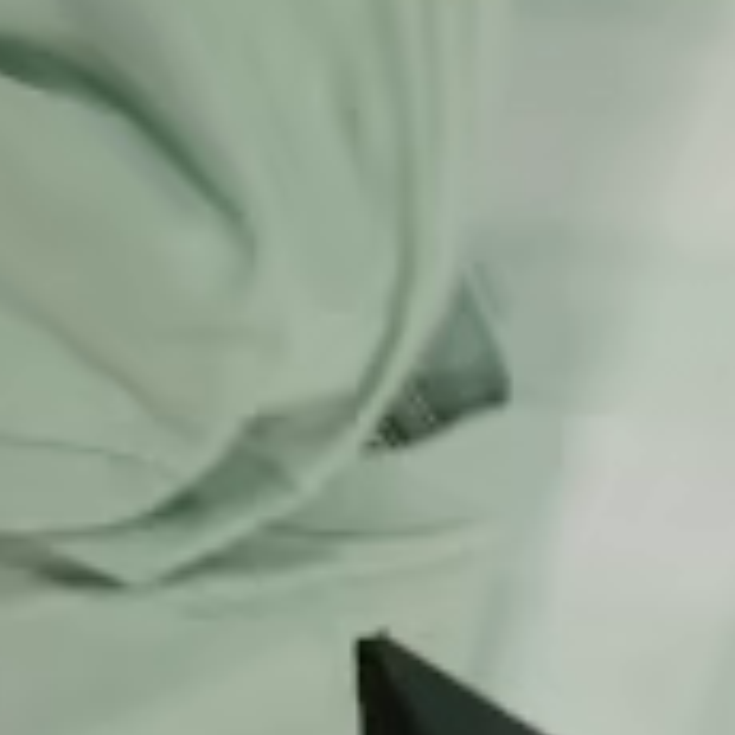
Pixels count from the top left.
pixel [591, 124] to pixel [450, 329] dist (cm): 5.0
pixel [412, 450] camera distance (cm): 32.3
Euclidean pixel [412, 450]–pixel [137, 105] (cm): 9.5
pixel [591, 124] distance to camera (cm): 30.7
